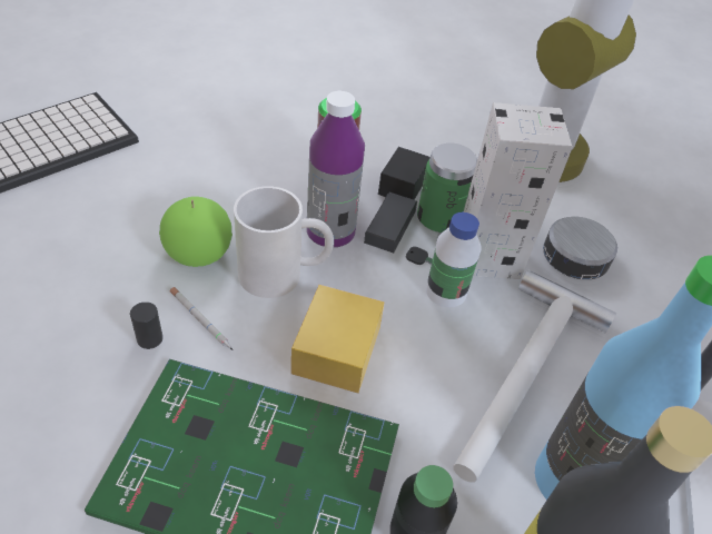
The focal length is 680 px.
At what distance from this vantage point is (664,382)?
49.2cm

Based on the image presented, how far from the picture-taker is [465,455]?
2.123 ft

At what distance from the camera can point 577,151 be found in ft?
3.181

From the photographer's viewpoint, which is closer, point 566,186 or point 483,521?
point 483,521

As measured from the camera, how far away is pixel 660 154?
3.417ft

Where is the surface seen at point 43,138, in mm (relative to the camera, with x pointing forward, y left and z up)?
(923, 425, 175)

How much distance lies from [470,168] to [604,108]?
1.406 ft

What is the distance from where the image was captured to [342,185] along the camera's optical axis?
0.777 meters

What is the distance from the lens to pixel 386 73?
1.133m

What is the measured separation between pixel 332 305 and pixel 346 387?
8.8cm

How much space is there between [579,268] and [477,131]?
0.309 metres

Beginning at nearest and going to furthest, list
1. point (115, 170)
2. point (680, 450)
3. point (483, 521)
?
point (680, 450) → point (483, 521) → point (115, 170)

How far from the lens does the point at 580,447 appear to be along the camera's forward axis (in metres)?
0.575

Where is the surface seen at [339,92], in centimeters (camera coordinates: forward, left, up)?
(73.6, 1.8, 18.8)

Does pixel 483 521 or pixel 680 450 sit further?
pixel 483 521

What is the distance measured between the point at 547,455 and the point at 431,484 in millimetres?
147

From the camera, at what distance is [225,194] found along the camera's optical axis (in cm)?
90.2
